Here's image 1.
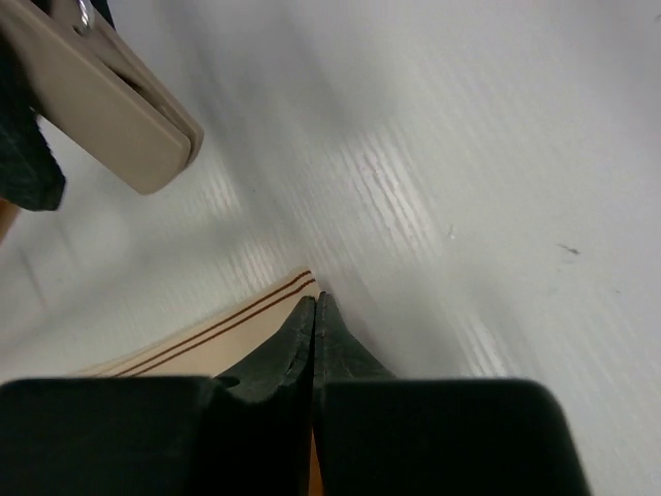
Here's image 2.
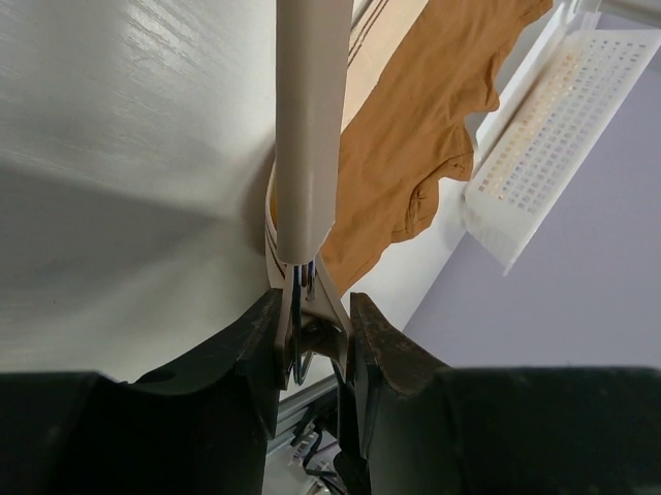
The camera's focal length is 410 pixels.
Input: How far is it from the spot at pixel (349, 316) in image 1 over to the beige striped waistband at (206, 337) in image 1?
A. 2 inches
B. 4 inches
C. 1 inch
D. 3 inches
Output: D.
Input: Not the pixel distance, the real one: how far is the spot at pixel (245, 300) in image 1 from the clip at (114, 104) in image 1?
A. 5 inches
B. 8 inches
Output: A.
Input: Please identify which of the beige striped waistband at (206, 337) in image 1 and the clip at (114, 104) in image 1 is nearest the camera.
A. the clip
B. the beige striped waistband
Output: A.
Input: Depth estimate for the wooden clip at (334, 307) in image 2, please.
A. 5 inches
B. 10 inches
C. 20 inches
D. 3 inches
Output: A.
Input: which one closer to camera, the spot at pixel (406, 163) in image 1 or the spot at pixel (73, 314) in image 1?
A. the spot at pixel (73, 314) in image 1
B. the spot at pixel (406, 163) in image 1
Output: B.
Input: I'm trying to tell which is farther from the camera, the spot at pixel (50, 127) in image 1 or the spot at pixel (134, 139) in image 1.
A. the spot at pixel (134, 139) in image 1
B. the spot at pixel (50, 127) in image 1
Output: B.
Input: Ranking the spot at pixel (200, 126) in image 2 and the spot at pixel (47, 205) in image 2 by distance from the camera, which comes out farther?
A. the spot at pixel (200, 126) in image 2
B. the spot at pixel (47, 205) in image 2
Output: A.
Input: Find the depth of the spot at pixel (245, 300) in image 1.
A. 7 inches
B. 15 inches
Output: A.
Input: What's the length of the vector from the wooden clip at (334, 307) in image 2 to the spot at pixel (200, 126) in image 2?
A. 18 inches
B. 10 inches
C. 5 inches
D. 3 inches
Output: D.
